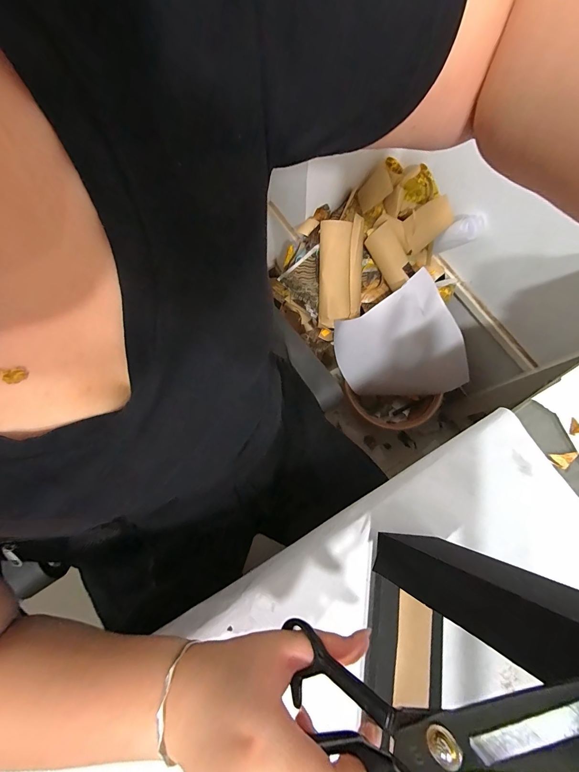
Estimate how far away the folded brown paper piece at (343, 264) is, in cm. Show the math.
Edge pixels: (335, 220), (333, 328)
Actual span ≈ 24.7 cm
Apparent span = √((335 - 333)² + (328 - 220)²) = 108 px
Focal length ≈ 320 px
Depth = focal length · actual span / apparent span = 320 · 24.7 / 108 = 73.2 cm
